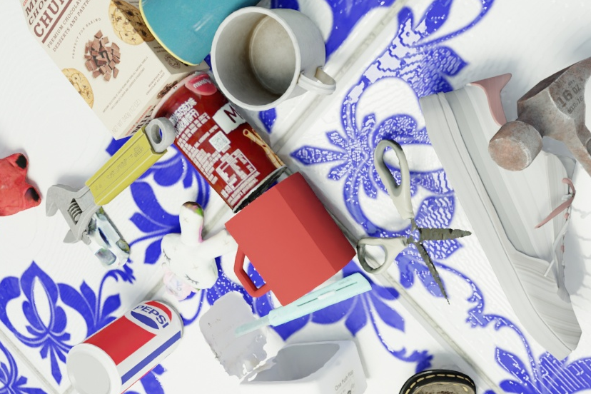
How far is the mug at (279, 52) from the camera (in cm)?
57.2
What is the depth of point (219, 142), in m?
0.592
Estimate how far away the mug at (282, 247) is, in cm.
63.0
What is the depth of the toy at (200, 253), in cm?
70.9
